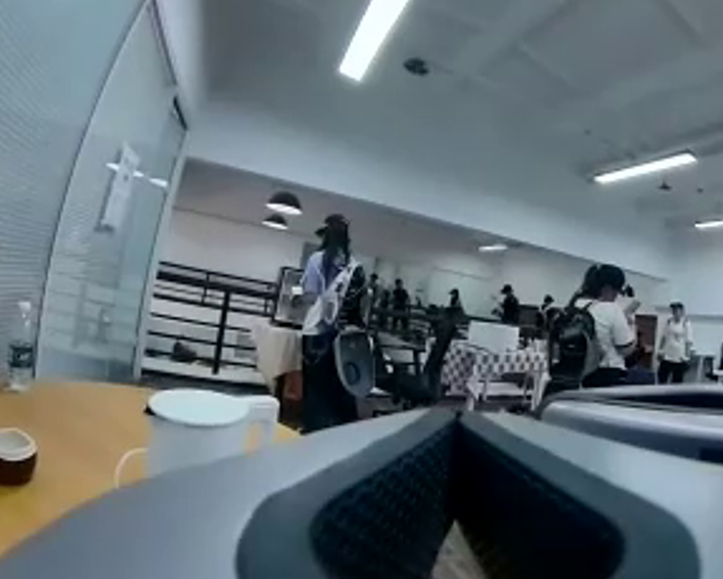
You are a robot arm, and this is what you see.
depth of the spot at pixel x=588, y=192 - 16.7 ft
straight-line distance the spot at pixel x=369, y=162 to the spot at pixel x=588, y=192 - 11.8 ft
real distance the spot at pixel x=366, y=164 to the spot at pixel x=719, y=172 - 16.2 ft
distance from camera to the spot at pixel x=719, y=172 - 12.0 ft
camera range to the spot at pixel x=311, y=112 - 12.8 ft
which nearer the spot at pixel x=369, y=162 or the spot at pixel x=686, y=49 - the spot at pixel x=686, y=49
